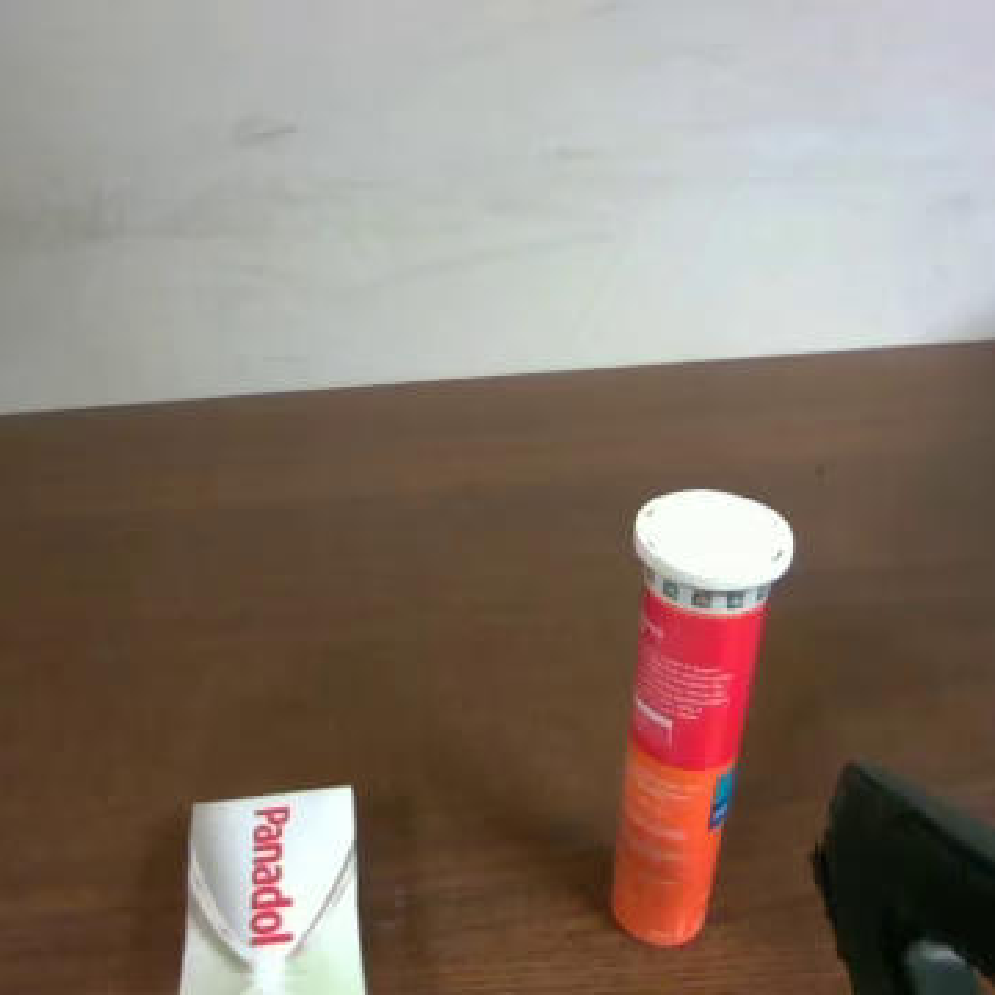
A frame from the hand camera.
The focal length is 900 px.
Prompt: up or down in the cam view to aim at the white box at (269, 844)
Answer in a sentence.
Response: In the gripper's camera frame, the direction toward the white box at (269, 844) is down.

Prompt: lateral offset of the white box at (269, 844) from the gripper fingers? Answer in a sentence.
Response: The sideways correction needed to align the end effector with the white box at (269, 844) is 0.037 m to the left.

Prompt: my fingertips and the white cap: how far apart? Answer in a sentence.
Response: The separation between the fingertips and the white cap measures 0.129 m.

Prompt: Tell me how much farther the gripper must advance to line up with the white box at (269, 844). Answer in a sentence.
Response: The approach depth from the fingertips to the white box at (269, 844) is about 0.120 m.

